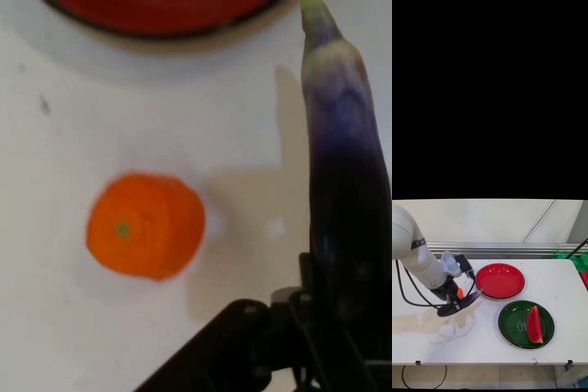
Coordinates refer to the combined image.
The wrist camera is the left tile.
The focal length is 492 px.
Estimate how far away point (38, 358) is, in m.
0.326
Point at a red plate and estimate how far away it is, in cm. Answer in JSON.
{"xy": [163, 15], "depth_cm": 29.4}
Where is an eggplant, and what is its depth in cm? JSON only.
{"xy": [346, 204], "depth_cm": 15.1}
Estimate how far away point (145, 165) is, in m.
0.315
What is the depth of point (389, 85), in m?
0.290
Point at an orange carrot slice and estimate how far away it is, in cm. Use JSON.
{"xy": [147, 225], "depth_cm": 26.3}
